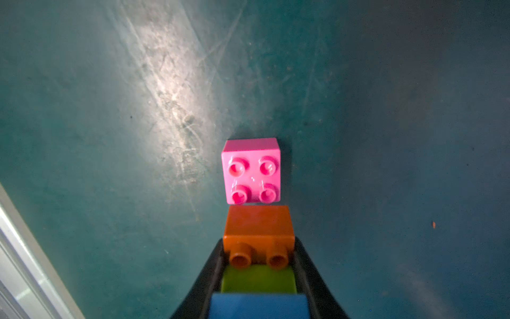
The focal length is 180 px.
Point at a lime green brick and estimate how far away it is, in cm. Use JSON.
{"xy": [258, 279], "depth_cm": 7.3}
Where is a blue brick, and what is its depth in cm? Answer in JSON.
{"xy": [258, 305], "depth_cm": 5.6}
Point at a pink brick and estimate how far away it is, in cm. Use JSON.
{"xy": [250, 171], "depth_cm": 9.8}
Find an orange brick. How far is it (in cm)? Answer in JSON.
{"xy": [258, 223], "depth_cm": 8.1}
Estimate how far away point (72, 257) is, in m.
0.14
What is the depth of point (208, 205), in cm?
12.9
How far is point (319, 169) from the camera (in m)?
0.12
